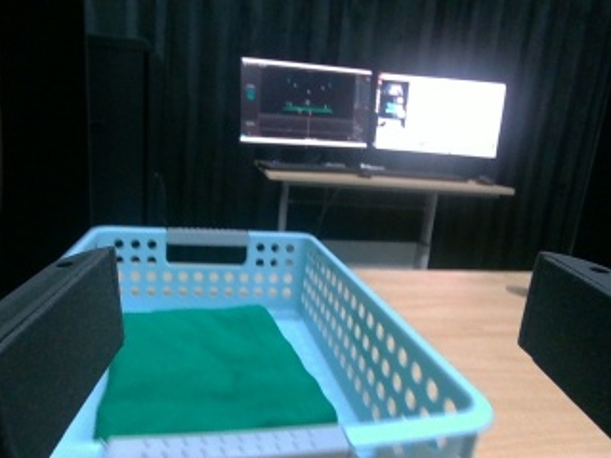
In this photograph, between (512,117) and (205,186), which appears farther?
(512,117)

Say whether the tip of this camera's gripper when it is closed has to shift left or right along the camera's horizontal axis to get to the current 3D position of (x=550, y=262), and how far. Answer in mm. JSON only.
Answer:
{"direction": "right", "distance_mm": 47}

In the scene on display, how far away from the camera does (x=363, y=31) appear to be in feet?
7.106

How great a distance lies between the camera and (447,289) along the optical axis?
568mm

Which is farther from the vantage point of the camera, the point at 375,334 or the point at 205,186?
the point at 205,186

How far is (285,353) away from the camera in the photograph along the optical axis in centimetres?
29.8

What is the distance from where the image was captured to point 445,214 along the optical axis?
2471 mm

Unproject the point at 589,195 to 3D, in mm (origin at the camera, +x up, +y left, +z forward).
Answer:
(121, -1024, 1561)

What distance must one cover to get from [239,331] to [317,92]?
1.688 metres

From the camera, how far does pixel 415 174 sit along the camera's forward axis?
6.332ft

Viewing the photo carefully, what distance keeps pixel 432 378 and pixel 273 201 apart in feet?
6.833

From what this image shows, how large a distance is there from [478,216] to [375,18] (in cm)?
126.8

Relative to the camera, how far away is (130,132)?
1406 millimetres

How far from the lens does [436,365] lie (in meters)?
0.202

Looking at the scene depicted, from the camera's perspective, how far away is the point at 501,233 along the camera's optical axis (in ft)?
8.506

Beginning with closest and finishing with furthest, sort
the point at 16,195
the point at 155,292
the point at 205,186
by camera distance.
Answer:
the point at 155,292 < the point at 16,195 < the point at 205,186

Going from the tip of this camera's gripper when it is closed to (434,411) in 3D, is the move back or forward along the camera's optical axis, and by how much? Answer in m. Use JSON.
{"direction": "forward", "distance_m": 0.086}

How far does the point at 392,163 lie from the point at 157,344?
2.087m

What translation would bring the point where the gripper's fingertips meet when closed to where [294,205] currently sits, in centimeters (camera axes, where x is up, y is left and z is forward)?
(13.4, 6.1, 208.4)

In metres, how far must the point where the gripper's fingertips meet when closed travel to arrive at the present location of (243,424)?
0.160

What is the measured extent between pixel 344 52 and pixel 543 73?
3.948 ft

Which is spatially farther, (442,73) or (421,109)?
(442,73)

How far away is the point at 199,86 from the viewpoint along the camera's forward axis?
6.718ft

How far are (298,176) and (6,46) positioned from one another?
95.0cm

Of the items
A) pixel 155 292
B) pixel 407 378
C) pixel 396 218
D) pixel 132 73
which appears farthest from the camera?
pixel 396 218

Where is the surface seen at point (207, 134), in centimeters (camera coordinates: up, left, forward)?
(48.6, 50.7, 210.5)

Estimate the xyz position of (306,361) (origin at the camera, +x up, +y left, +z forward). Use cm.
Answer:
(-11.0, 0.0, 34.3)
